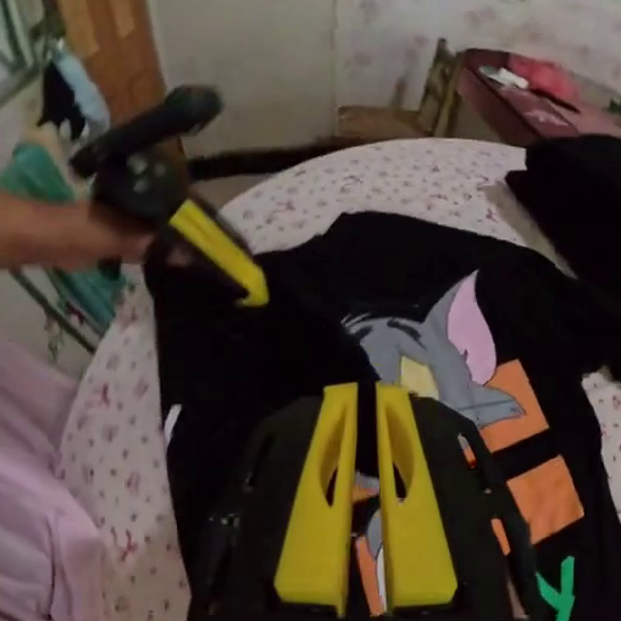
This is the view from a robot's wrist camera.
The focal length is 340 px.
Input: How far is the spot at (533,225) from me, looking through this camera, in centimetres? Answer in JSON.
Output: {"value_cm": 46.9}
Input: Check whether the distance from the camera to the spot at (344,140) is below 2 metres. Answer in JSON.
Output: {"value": true}
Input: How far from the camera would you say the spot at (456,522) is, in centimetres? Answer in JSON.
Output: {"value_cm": 5.9}
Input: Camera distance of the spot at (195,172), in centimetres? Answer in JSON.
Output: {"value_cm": 198.8}
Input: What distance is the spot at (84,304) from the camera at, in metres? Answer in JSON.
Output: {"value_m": 0.759}
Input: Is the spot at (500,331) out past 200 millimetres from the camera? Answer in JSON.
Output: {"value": true}
